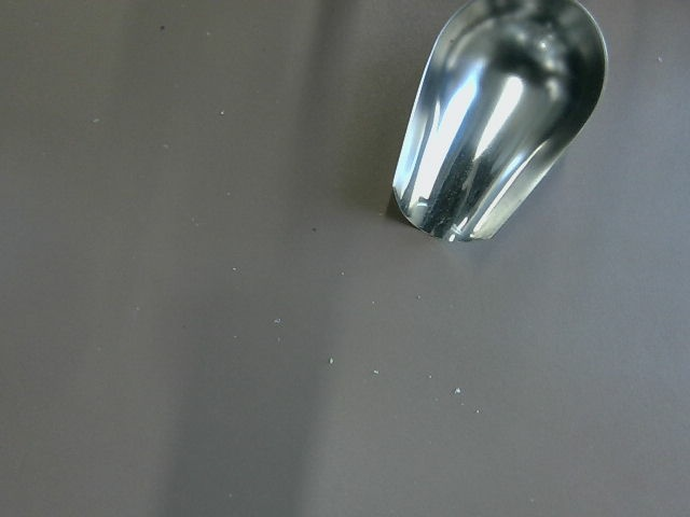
Could you estimate how far pixel (228, 172) is from the camera (mm)? A rough figure will do.
317 millimetres

Point to the shiny metal scoop, then give the depth in mm.
(497, 120), 289 millimetres

what is distance of pixel (350, 432) to the camera
Use mm. A rough figure will do.
306 millimetres

